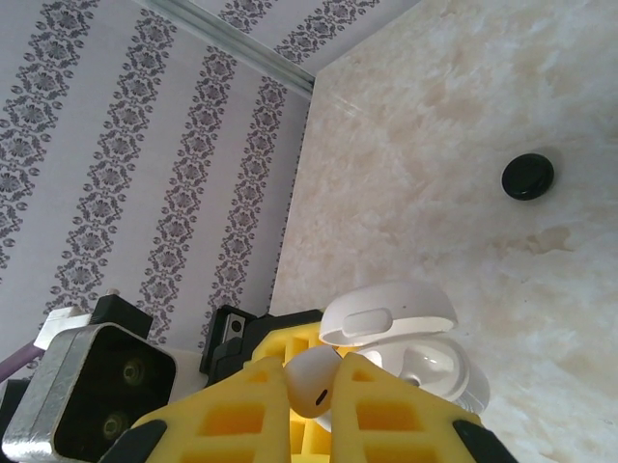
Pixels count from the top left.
Is it the white earbud at column 311, row 375 or the open case at column 430, row 363 that's farther from the camera? Answer: The open case.
Q: distance between the white earbud at column 311, row 375 and the open case at column 430, row 363? Answer: 46 mm.
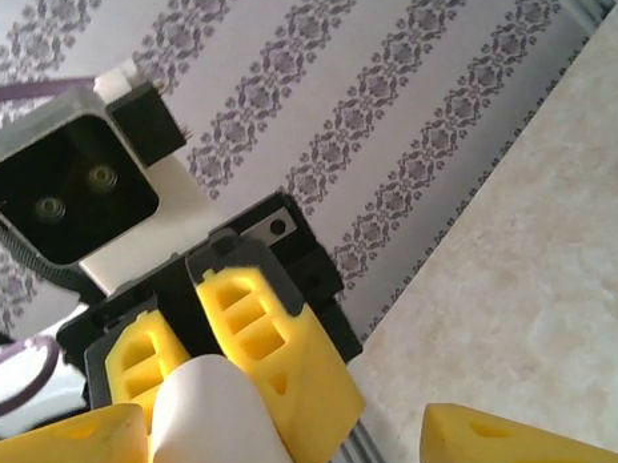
Is it the case at column 221, row 458 or the point at column 28, row 309 that's farther from the camera? Answer: The point at column 28, row 309.
Q: distance between the point at column 16, row 45 and the case at column 221, row 458? Answer: 709 mm.
